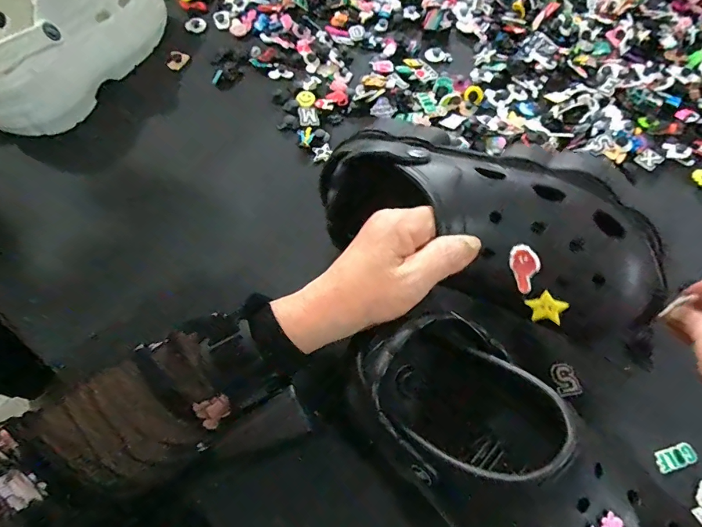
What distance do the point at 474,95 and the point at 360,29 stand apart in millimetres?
181

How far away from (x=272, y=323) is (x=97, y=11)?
434 mm

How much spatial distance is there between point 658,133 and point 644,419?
0.330m

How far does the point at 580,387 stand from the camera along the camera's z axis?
1.091ft

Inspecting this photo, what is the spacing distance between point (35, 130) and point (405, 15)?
0.464m

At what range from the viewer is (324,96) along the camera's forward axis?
0.474m

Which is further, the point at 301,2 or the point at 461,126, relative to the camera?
the point at 301,2

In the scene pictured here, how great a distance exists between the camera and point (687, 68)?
1.670 ft

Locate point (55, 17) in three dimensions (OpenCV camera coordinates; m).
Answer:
(-0.297, -0.247, 0.418)

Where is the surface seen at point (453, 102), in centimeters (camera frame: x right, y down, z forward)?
(12.0, -18.8, 47.6)

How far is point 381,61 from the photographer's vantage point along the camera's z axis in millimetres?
507

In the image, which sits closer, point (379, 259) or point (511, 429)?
point (379, 259)

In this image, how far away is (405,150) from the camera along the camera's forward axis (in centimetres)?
29.5

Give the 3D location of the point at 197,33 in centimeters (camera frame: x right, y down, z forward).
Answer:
(-19.9, -29.9, 53.8)

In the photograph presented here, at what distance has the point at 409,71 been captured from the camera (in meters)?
0.496

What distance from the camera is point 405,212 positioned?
255 mm

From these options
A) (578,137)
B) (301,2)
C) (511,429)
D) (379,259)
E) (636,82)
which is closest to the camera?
(379,259)

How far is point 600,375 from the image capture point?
0.340 meters

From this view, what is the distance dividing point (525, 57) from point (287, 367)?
482 mm

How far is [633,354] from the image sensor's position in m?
0.335

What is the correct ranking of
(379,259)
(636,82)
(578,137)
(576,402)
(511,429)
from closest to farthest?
(379,259) < (511,429) < (576,402) < (578,137) < (636,82)

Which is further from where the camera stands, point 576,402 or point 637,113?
point 637,113

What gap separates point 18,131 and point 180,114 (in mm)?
159
